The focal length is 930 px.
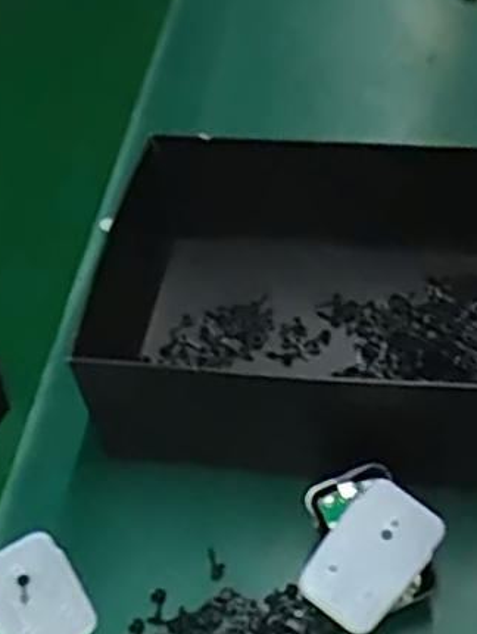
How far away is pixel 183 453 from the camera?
502mm

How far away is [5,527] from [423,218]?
0.301 metres

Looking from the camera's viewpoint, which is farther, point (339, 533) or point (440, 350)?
point (440, 350)

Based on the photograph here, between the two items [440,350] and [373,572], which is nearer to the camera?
[373,572]

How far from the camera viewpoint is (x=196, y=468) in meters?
0.507

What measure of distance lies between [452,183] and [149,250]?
18.8 cm

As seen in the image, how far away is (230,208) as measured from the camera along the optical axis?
0.603 m

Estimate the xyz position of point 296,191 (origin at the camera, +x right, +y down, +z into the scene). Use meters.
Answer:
(0.036, -0.076, 0.586)

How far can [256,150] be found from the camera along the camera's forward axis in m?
0.576

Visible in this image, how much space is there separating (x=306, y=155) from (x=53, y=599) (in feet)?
0.955

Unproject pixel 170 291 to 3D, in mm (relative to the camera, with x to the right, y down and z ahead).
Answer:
(-43, -15, 602)

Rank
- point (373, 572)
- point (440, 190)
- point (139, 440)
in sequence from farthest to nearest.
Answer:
1. point (440, 190)
2. point (139, 440)
3. point (373, 572)

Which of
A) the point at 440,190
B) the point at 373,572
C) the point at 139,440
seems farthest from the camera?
the point at 440,190

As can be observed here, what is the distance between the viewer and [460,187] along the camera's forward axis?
546mm

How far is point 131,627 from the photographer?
0.443 meters

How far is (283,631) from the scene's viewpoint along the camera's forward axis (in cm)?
43.3

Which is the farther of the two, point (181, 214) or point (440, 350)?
point (181, 214)

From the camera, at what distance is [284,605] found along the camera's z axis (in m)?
0.442

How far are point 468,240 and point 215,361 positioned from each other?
0.173 m

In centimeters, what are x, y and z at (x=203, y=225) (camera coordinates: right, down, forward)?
(-2.2, -5.8, 61.3)

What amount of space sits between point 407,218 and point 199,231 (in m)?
0.135

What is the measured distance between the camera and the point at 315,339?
563 millimetres

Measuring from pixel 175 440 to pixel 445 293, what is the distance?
0.195 meters
